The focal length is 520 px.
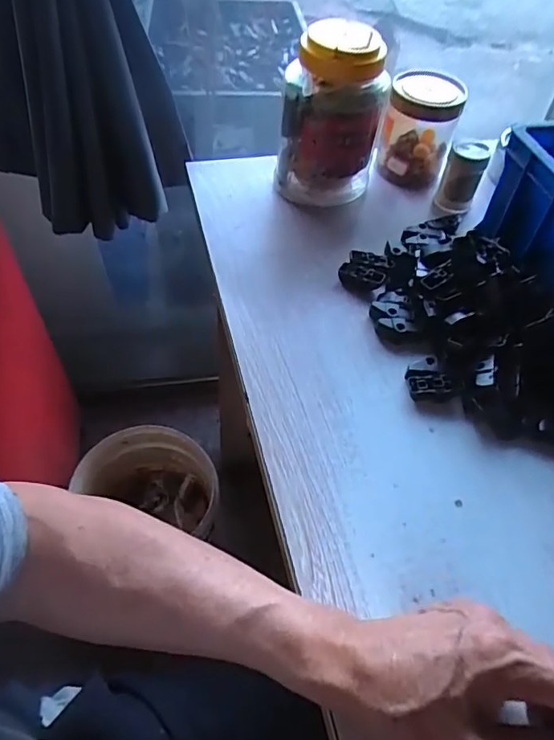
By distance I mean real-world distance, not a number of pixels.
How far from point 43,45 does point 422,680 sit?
2.032 ft

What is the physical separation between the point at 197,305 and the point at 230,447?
1.189 feet

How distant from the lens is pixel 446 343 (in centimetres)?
46.0

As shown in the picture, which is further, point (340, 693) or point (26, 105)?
point (26, 105)

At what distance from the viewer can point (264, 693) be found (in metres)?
0.486

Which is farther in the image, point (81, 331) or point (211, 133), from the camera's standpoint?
point (81, 331)

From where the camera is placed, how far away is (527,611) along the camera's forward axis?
1.180 feet

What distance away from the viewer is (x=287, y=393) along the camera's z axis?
45.2 cm

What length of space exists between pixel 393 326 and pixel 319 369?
0.287ft

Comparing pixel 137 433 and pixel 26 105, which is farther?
pixel 137 433

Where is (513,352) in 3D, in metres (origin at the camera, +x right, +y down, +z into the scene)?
(0.204, -0.015, 0.446)

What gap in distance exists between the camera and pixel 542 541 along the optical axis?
0.390 m

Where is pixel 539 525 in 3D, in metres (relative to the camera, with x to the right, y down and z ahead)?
(0.201, 0.119, 0.397)

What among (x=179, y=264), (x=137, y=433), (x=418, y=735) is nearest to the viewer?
(x=418, y=735)

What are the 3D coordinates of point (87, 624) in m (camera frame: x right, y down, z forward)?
(-0.118, 0.158, 0.322)

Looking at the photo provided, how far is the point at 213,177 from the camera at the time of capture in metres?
0.640

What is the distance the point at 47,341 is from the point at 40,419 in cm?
16.4

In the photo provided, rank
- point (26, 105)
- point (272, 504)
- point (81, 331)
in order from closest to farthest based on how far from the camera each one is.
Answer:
point (272, 504), point (26, 105), point (81, 331)

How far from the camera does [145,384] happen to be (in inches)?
51.62

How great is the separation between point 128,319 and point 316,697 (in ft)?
3.769

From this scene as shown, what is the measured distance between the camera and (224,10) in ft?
4.089

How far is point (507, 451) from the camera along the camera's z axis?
1.415ft

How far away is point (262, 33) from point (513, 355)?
140.9 centimetres
